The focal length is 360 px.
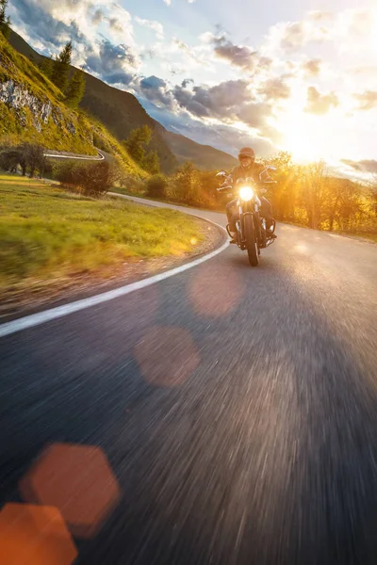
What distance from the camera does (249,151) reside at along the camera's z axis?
694 centimetres

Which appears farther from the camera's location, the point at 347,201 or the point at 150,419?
the point at 347,201

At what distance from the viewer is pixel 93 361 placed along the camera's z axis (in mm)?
2273

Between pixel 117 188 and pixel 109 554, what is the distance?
54037 mm

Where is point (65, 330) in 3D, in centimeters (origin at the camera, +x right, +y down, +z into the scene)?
(-94, 37, 274)

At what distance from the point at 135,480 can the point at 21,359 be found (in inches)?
49.4

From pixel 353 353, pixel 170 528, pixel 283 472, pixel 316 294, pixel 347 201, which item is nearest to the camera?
pixel 170 528

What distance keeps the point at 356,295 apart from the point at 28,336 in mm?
4697

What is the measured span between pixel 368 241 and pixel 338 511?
24.1 m

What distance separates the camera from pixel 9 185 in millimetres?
29938

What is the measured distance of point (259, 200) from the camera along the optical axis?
7082 millimetres

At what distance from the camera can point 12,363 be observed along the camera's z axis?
2109 millimetres

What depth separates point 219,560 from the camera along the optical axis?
3.28ft

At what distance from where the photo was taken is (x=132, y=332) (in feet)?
9.41

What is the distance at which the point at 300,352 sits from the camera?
9.36ft

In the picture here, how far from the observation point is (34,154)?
44750 millimetres

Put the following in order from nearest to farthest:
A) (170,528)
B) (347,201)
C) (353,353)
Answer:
(170,528) < (353,353) < (347,201)

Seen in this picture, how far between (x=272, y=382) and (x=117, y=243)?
236 inches

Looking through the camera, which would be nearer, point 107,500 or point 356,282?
point 107,500

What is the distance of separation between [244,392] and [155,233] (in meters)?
8.45

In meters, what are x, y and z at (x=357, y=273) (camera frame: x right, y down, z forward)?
(3.63, -0.19, 7.67)

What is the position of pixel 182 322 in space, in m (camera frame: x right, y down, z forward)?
(-0.06, 0.37, 3.28)

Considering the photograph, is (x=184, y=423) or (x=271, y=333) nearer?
(x=184, y=423)
